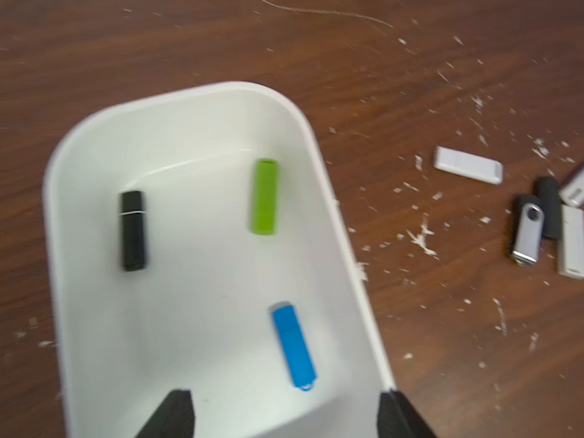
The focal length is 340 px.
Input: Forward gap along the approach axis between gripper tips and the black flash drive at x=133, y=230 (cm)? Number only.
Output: 15
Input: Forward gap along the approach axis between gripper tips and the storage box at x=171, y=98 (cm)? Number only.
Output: 17
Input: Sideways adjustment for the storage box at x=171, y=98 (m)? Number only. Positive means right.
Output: -0.08
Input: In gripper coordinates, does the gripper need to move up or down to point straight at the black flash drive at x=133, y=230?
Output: down
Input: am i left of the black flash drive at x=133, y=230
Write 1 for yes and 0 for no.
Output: 0
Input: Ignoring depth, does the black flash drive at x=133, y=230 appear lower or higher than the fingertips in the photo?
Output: higher
